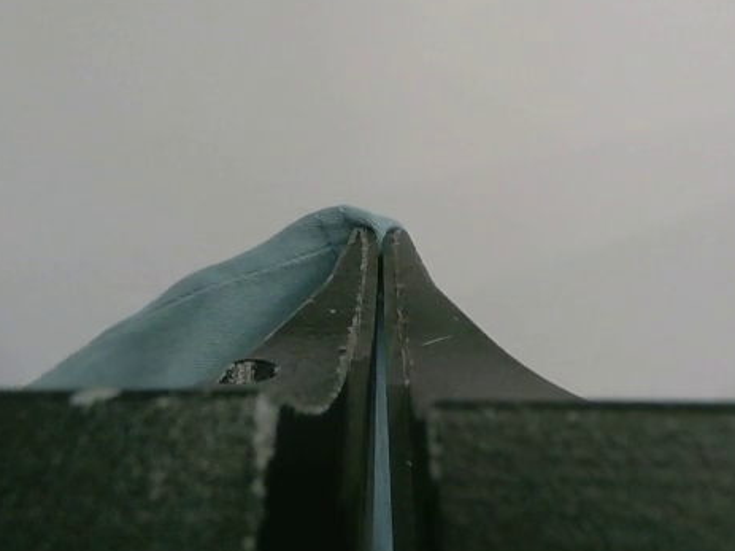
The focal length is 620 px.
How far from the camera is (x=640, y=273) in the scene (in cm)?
45.4

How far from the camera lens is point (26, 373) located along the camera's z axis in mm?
557

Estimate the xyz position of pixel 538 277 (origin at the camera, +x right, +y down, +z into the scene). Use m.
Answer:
(0.135, 0.001, 0.465)

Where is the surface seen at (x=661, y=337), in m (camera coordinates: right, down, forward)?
(0.228, 0.048, 0.454)

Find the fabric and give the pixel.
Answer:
(213,318)

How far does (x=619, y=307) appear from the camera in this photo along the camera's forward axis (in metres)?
0.458

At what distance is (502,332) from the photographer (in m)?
0.476

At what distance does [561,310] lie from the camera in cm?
46.6

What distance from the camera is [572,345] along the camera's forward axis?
467 millimetres

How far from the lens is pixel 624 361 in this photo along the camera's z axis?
461 mm

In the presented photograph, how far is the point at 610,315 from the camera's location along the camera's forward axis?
1.508ft
